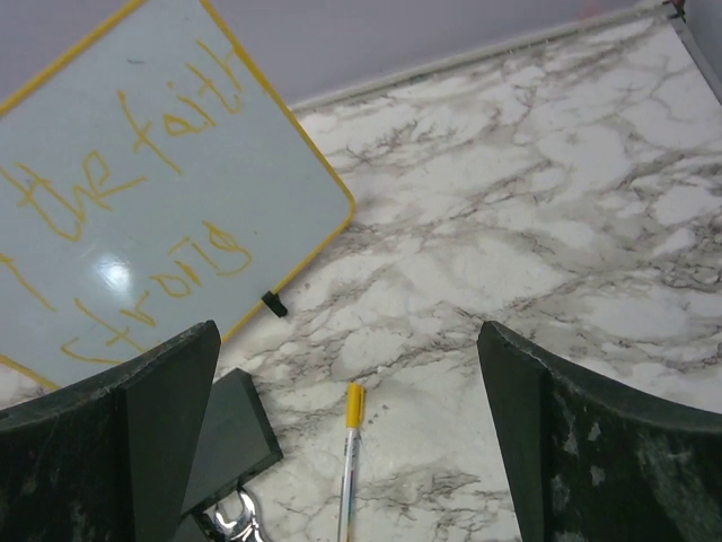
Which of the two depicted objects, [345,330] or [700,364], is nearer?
[700,364]

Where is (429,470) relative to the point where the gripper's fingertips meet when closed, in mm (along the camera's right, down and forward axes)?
(61, 147, 225)

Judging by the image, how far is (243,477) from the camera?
40.4 cm

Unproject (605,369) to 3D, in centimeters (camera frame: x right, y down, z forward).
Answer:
(20.2, 8.0, 36.8)

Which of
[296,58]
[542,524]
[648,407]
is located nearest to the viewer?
[648,407]

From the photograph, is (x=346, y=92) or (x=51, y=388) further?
(x=346, y=92)

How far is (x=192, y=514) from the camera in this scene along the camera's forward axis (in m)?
0.40

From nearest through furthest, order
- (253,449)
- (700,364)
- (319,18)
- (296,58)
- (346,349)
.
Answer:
(700,364) < (253,449) < (346,349) < (319,18) < (296,58)

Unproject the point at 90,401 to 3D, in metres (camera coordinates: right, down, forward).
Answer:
(-0.051, 0.024, 0.081)

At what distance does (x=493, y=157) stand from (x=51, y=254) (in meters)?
0.45

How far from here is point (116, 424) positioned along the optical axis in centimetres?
8.8

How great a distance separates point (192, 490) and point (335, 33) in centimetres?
56.7

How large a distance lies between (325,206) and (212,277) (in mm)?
139

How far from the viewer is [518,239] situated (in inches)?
17.67

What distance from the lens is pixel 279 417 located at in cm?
43.9

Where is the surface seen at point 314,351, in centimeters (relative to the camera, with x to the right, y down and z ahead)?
(-5.2, 8.1, 46.2)

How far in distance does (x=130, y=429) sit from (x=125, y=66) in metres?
0.36

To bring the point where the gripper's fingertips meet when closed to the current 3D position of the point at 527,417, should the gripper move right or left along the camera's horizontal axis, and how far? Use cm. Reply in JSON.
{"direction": "right", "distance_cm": 4.5}

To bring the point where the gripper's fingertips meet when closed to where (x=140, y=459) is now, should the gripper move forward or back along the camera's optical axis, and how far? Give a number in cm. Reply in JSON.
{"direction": "back", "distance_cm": 5.2}

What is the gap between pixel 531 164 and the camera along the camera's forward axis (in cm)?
48.6

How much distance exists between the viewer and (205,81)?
38.8 cm

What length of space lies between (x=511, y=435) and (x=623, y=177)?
42.0cm

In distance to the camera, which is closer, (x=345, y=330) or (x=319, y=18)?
(x=345, y=330)

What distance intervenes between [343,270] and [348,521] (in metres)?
0.25

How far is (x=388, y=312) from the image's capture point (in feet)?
1.50

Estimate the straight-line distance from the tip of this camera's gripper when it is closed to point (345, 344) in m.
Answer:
0.31

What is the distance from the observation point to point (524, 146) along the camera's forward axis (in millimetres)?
501
